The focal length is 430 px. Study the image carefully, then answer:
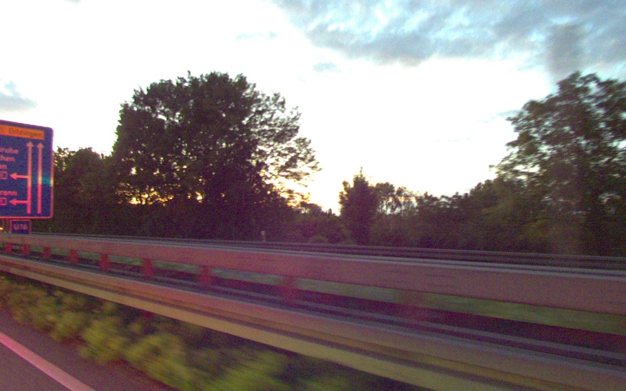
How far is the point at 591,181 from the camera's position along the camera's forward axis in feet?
81.5

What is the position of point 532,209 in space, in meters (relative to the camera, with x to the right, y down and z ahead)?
(13.83, 0.84, 27.35)

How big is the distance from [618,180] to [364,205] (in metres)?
16.6

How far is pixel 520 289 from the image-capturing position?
1051cm

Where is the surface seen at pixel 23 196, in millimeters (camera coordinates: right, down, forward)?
(-10133, 24, 15032)

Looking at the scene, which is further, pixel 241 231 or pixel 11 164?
pixel 241 231

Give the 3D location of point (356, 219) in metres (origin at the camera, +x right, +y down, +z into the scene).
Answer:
(3.45, 1.84, 34.41)

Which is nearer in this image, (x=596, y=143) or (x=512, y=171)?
(x=596, y=143)

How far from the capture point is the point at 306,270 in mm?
15199

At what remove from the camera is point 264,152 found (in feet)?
89.5

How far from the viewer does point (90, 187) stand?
40206 millimetres

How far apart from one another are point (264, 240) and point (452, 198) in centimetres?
1437

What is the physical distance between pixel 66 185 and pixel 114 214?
29.5 ft

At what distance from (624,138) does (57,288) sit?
1201 inches

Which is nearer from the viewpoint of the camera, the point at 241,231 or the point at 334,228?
the point at 241,231

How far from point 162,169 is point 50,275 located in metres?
25.1

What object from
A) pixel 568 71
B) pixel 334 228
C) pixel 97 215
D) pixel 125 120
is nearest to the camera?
pixel 568 71

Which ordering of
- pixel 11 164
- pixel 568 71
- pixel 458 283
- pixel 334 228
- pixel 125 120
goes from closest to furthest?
pixel 568 71, pixel 458 283, pixel 11 164, pixel 125 120, pixel 334 228

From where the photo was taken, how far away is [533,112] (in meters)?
30.7

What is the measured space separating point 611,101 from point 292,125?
19373 mm

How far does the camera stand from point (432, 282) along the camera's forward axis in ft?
39.4

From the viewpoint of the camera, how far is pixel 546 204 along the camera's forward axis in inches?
1071

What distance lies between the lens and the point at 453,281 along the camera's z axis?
1227cm
